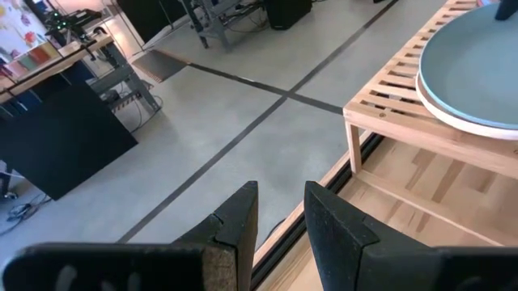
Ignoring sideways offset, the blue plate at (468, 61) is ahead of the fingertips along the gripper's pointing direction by 24.4 cm.
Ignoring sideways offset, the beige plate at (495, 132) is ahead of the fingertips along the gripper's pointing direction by 15.5 cm.
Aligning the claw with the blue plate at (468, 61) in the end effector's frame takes 24.7 cm right and 4.6 cm up.
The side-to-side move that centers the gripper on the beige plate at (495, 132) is 22.6 cm right.
